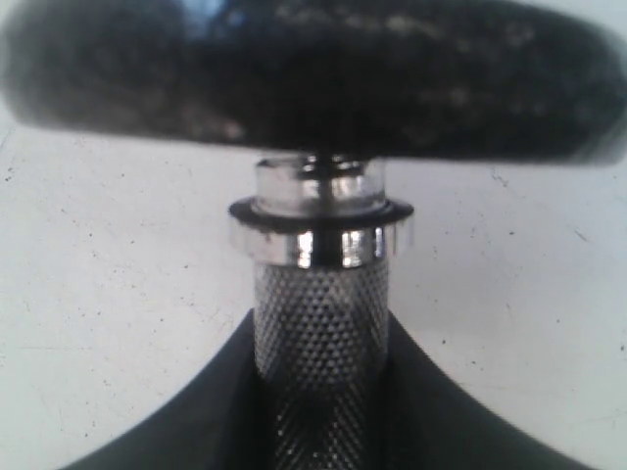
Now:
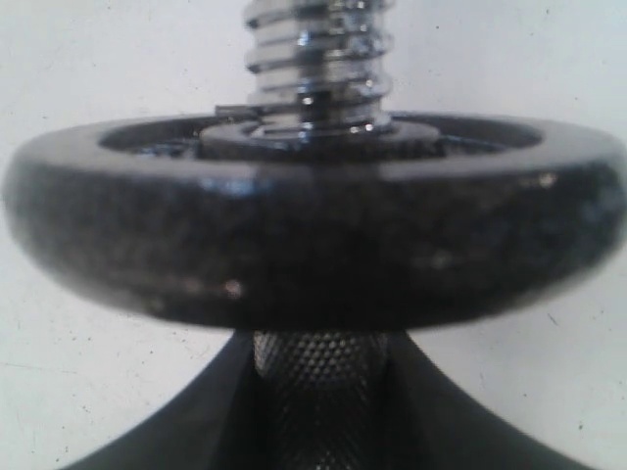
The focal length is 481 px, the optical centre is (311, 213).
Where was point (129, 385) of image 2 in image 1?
[145, 354]
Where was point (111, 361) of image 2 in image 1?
[123, 333]
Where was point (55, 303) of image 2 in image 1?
[59, 281]
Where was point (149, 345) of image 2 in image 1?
[158, 313]
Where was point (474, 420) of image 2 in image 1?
on the gripper
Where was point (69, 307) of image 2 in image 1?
[73, 284]
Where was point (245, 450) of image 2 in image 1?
on the gripper
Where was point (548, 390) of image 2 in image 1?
[583, 314]
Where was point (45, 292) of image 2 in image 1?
[48, 271]
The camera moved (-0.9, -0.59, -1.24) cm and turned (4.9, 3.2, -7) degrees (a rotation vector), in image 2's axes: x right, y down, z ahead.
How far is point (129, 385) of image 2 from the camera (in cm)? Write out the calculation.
Same point in image 1: (145, 354)
Lens distortion: small
With the camera's turn undone = (145, 354) rotated by (-4.9, -3.2, 7) degrees = (90, 379)
Disparity in x = 90 - 129 = -39 px
Pixels from centre = 90 - 311 = -221 px
Depth = (focal length * move right - pixels from centre * move ahead) / disparity = (481 * (-0.9) - (-221) * (-1.24)) / (-39) = (-432.9 - 274.04) / (-39) = -706.94 / (-39) = 18.1 cm
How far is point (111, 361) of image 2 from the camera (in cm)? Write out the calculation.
Same point in image 1: (123, 333)
Lens distortion: small
With the camera's turn undone = (123, 333) rotated by (-4.9, -3.2, 7) degrees = (70, 354)
Disparity in x = 70 - 111 = -41 px
Pixels from centre = 70 - 311 = -241 px
Depth = (focal length * move right - pixels from centre * move ahead) / disparity = (481 * (-0.9) - (-241) * (-1.24)) / (-41) = (-432.9 - 298.84) / (-41) = -731.74 / (-41) = 17.8 cm
